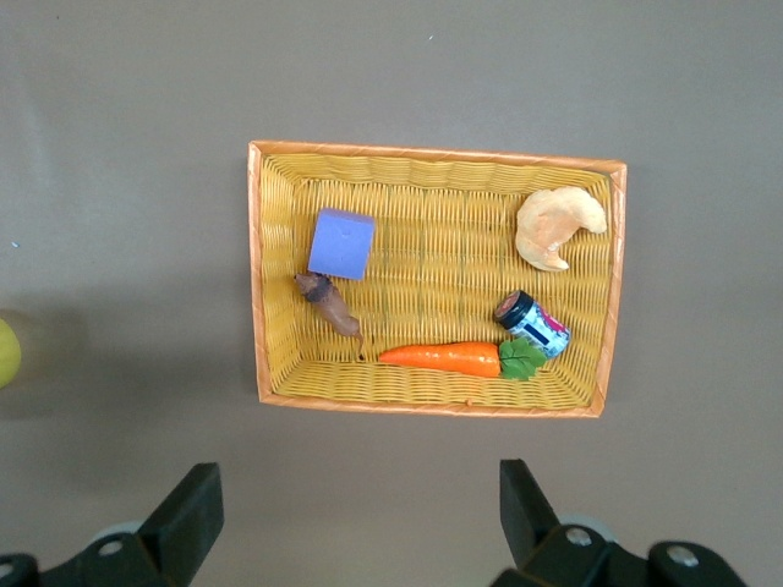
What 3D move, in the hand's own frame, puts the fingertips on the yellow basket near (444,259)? 2.9in right / 2.2in up / 15.9in forward
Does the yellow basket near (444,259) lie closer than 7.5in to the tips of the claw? No
